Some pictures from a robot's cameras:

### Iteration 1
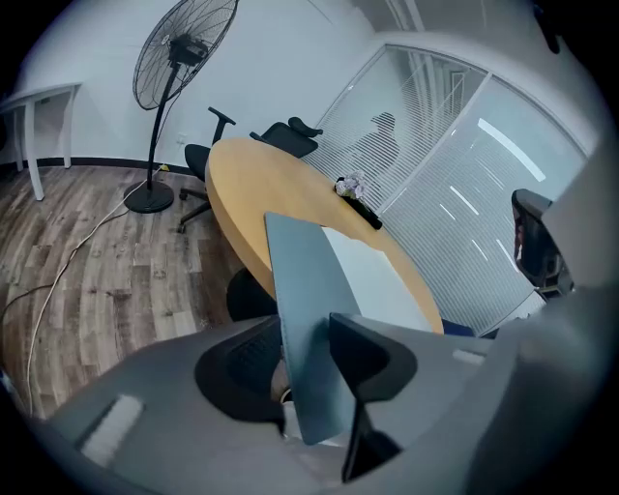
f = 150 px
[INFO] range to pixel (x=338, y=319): 3.3 inches

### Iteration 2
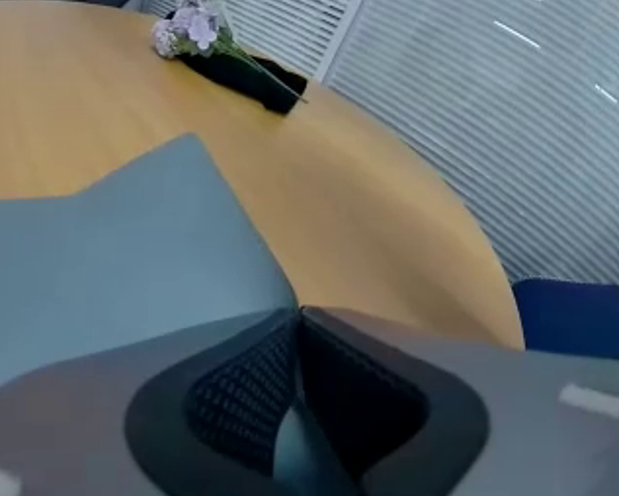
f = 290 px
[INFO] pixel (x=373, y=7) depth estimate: 23.3 inches
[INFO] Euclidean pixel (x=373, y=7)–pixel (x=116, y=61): 26.0 inches
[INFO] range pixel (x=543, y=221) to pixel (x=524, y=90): 12.5 inches
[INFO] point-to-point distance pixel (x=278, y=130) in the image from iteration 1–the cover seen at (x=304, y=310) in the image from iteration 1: 58.6 inches
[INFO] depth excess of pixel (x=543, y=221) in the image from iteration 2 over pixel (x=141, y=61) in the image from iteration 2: 11.5 inches
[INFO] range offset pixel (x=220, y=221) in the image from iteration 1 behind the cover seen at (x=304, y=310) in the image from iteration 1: 1.0 inches
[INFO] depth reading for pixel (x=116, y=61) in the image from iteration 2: 11.7 inches
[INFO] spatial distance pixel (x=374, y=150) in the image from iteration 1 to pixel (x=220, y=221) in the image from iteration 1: 48.4 inches
